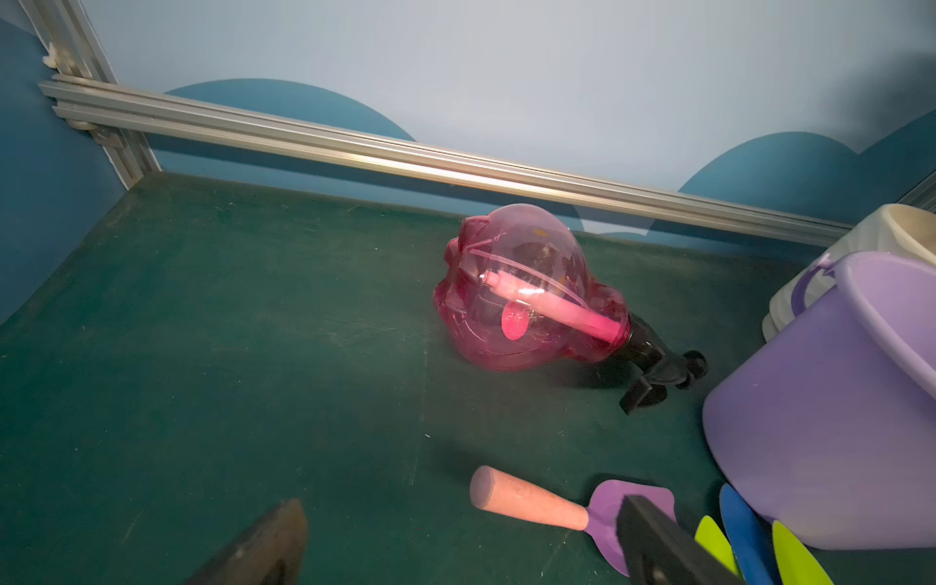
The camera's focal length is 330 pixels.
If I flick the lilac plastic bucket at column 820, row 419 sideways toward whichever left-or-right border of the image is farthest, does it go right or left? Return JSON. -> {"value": "left"}
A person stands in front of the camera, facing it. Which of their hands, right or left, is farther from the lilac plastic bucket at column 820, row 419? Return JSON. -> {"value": "right"}
